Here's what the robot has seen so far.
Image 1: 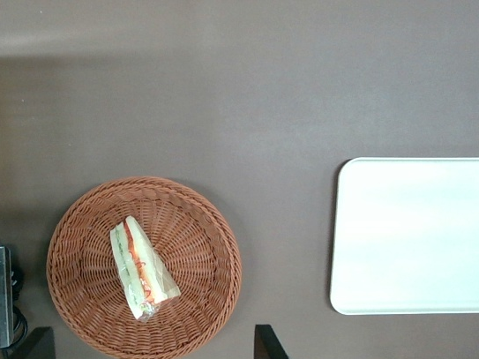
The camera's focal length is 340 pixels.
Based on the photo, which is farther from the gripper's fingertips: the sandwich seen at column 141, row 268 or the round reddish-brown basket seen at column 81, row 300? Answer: The round reddish-brown basket
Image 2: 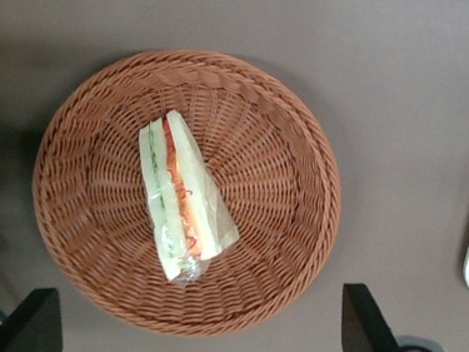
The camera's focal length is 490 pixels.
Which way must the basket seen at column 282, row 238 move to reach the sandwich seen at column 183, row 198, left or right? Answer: Left
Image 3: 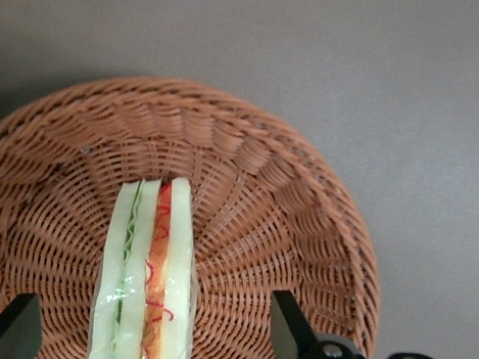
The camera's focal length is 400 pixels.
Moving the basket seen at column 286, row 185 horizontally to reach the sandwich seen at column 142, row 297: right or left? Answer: Left
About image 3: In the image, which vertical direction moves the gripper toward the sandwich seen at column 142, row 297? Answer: Down
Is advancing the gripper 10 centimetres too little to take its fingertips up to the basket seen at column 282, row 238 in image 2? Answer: Yes
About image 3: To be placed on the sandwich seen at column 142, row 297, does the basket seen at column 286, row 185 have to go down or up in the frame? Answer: Down
